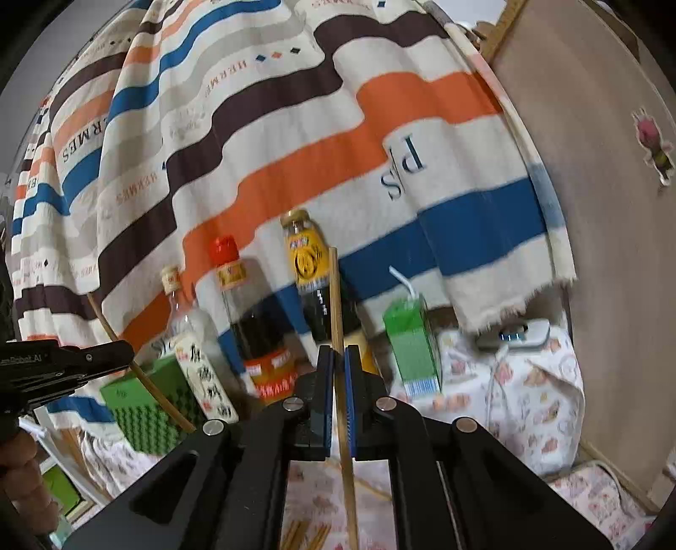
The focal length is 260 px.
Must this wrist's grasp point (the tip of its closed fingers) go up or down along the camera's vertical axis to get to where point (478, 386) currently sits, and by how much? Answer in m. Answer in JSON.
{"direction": "down", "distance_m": 0.078}

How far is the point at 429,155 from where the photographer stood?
0.196 metres

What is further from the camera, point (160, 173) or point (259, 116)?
point (160, 173)

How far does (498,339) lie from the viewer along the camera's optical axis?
0.279 meters

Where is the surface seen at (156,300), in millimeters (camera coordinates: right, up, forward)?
(-320, -27, 374)

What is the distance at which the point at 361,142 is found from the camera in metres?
0.290

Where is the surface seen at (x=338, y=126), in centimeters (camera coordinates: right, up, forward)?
(0.0, 20.4, 28.9)

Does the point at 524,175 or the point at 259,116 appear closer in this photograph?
the point at 524,175

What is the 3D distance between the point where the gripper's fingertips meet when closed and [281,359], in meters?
0.198

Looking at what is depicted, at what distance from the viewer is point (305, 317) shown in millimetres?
287

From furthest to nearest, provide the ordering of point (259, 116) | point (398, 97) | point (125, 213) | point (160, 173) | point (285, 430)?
1. point (160, 173)
2. point (125, 213)
3. point (259, 116)
4. point (398, 97)
5. point (285, 430)

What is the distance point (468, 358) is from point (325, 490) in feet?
0.874

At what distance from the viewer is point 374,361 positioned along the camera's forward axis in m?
0.289

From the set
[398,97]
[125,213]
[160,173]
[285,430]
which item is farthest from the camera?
[160,173]

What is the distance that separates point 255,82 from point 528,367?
0.501 m

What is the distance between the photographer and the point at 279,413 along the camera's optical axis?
7.4cm

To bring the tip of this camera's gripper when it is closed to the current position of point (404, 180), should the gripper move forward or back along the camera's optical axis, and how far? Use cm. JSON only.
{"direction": "forward", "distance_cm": 8.9}

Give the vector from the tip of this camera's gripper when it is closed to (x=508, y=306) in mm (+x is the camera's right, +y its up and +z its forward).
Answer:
(154, 17, 70)

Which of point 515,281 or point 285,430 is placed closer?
point 285,430

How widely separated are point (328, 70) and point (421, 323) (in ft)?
1.165

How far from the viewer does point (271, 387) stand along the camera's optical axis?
29.7 cm

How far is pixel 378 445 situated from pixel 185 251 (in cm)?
36.1

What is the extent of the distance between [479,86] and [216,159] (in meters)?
0.362

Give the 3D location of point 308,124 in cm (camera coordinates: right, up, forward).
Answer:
(-3.8, 20.4, 28.3)

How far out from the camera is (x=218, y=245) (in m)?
0.300

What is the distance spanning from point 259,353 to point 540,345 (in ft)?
1.116

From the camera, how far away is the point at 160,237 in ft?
1.203
